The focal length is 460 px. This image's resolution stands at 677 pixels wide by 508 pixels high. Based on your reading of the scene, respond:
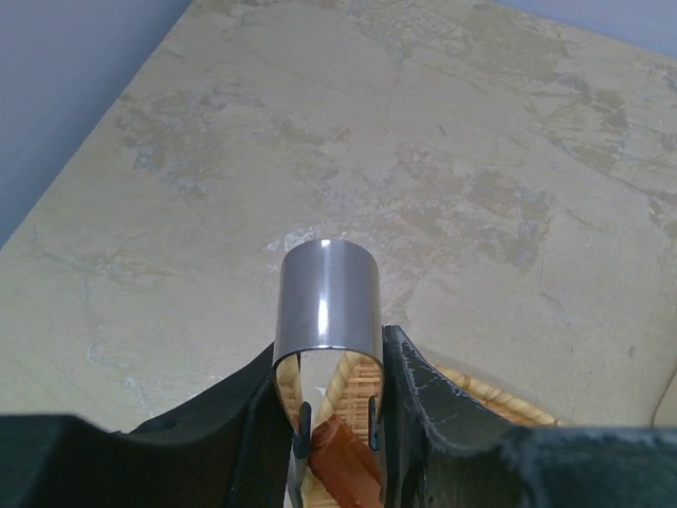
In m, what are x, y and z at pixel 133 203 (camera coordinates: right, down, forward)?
(-0.164, -0.040, 0.376)

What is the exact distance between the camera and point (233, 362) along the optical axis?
0.32 m

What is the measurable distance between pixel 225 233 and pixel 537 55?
35.2 centimetres

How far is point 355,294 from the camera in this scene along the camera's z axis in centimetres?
10.8

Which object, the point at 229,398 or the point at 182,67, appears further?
the point at 182,67

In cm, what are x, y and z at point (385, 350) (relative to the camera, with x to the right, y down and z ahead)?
(1.3, 2.6, 12.2)

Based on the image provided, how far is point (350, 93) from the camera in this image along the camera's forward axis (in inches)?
16.67

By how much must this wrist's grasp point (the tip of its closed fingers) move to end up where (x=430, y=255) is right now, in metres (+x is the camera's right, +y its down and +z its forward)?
(0.070, -0.024, 0.208)

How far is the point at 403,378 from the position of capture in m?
0.10

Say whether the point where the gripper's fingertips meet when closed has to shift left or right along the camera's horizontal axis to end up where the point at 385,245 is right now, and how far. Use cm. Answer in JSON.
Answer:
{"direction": "right", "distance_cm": 3.5}

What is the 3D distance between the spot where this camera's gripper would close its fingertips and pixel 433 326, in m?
0.20

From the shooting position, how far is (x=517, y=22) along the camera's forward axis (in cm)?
46.4

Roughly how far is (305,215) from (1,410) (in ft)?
0.80

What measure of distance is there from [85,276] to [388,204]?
23.9 centimetres

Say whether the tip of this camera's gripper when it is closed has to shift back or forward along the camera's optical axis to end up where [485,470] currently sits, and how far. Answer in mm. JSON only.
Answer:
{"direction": "back", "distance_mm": 111}

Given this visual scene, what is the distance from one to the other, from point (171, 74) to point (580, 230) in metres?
0.39

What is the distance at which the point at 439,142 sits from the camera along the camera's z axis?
0.40 meters

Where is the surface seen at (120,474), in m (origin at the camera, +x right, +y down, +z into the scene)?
(-0.018, 0.018, 0.038)

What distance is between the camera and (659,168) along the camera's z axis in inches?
15.36

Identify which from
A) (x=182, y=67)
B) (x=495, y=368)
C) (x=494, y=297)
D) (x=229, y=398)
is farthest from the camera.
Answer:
(x=182, y=67)

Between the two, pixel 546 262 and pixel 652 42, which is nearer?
pixel 546 262

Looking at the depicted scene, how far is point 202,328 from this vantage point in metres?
0.33

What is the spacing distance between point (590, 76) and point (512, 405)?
0.35 metres

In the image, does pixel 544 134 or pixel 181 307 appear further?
pixel 544 134

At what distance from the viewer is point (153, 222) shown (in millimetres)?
368

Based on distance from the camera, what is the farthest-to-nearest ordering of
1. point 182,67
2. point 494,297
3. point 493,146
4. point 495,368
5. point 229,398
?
point 182,67, point 493,146, point 494,297, point 495,368, point 229,398
